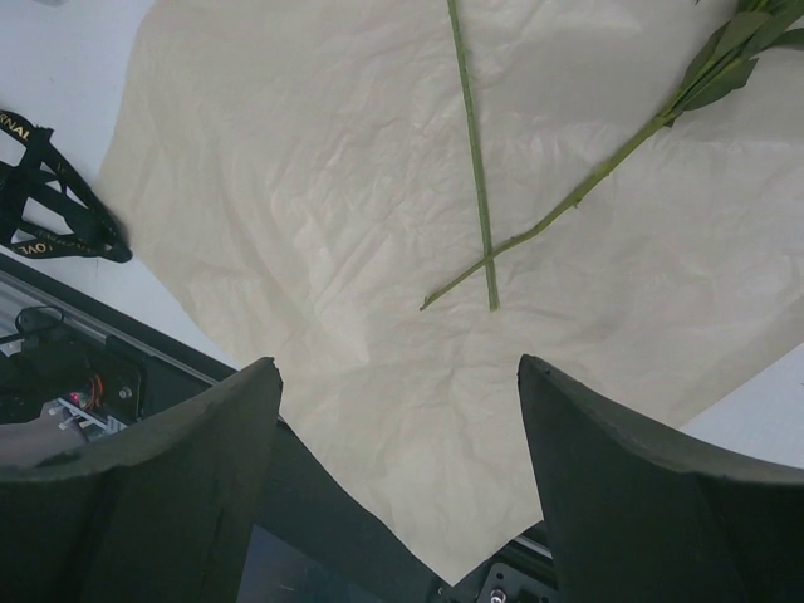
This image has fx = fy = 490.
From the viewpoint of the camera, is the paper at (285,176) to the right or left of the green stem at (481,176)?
left
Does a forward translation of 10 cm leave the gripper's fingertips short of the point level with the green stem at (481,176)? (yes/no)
yes
